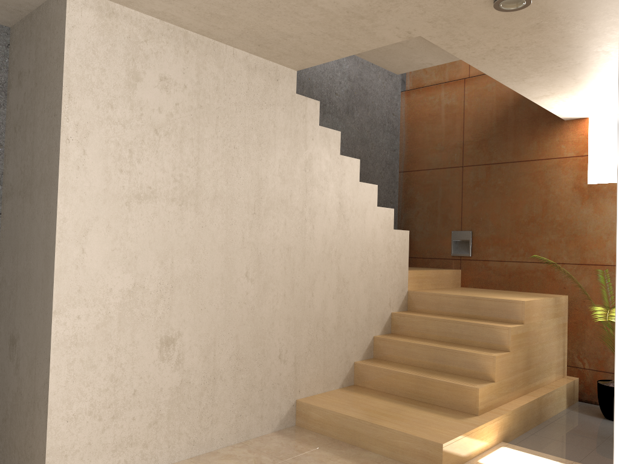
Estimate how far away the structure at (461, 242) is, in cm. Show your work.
Endpoints: (461, 230), (461, 256)
Actual size ≈ 26.6 cm
Size in pixels = 256 - 230 = 26 px
Focal length ≈ 540 px
Depth = focal length * actual size / size in pixels = 540 * 26.6 / 26 = 552.5 cm
